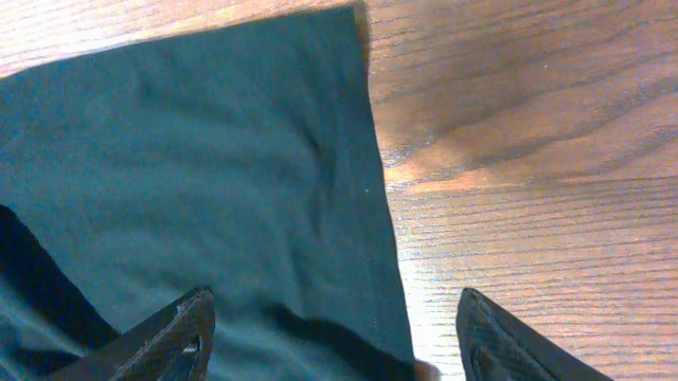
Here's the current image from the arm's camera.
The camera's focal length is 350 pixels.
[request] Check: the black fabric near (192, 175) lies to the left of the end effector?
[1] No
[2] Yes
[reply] 2
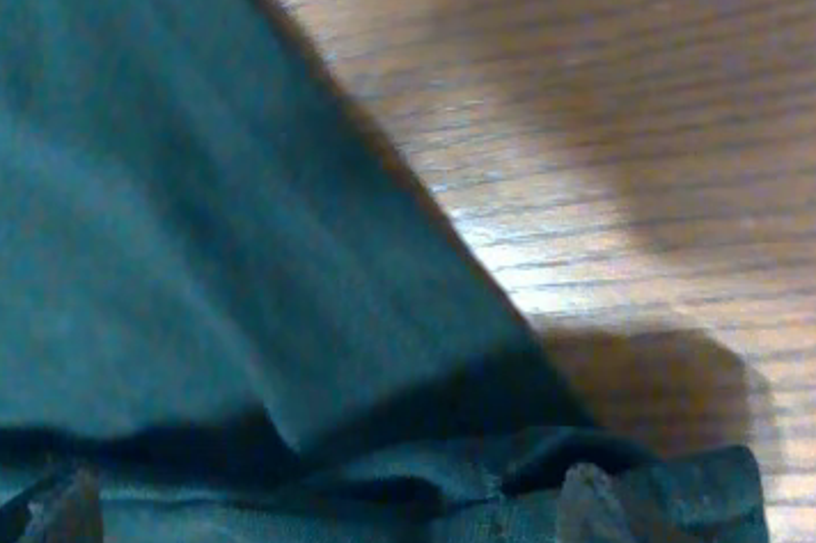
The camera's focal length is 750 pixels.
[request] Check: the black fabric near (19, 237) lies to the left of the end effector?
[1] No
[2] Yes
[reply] 2
